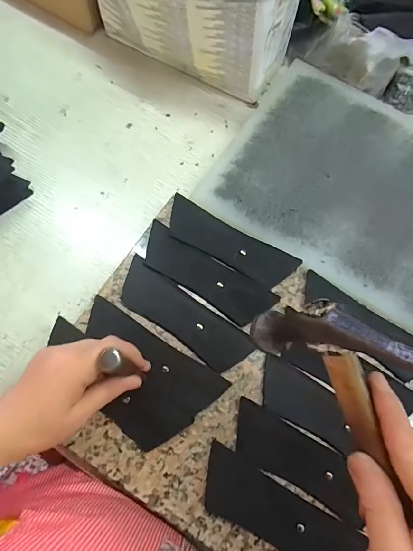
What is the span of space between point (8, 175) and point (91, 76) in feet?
0.771

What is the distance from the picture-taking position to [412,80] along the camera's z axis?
53.6cm

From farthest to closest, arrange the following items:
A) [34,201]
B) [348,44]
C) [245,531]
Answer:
[348,44], [34,201], [245,531]

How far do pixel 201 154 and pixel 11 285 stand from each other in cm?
30.3

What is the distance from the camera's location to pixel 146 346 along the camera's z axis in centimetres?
36.3

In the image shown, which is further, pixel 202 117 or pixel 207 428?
pixel 202 117

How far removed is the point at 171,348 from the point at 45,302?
0.158 m

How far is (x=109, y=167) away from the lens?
0.473 meters

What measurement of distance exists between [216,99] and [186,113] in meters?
0.060

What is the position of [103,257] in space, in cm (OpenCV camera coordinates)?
(-12.7, -2.2, 42.8)

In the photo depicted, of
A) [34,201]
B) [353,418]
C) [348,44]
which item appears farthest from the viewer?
[348,44]

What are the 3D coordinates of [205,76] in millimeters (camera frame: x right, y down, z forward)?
(-1, -316, 550)

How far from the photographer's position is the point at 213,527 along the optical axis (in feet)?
1.044

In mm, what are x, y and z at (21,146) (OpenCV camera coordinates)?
(-251, -175, 469)

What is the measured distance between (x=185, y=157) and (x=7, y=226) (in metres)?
0.248

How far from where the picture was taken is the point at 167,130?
50.8 centimetres

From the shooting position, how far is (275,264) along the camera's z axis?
1.345 feet

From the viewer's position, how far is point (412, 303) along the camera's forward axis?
1.346 feet

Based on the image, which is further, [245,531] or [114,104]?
[114,104]

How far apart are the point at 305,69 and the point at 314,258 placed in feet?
1.057

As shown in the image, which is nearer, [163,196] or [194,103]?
[163,196]

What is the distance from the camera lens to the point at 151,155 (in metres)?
0.487

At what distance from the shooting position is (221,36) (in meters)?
0.447
